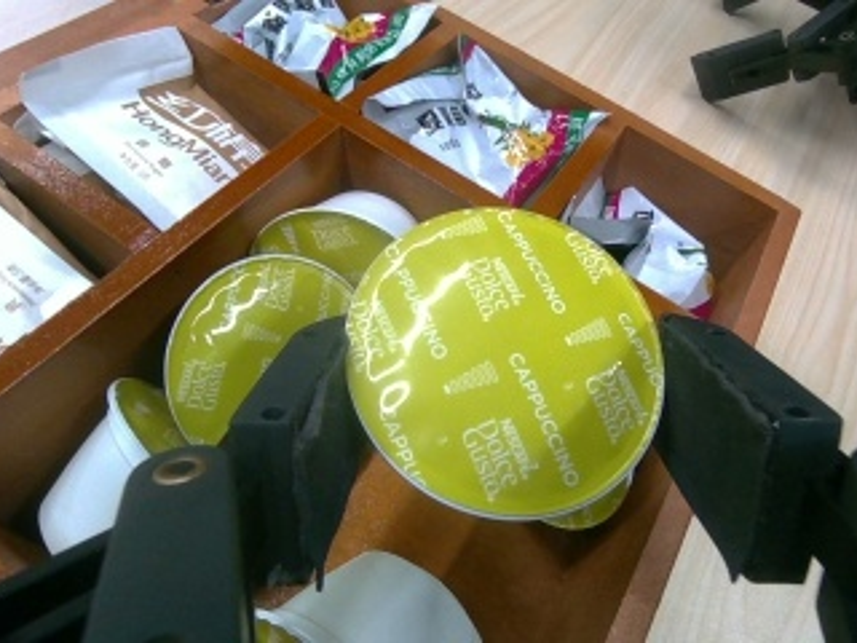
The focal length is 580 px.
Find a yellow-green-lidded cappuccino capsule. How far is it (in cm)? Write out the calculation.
Location: (504, 354)
Opposite edges: (349, 364), (660, 364)
Apparent span = 660 − 349 = 311 px
Actual span ≈ 4.9 cm
Distance from the camera = focal length × actual span ÷ apparent span = 580 × 4.9 ÷ 311 = 9.1 cm
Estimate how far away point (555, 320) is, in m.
0.09
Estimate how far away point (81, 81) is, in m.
0.15
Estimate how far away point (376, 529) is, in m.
0.16
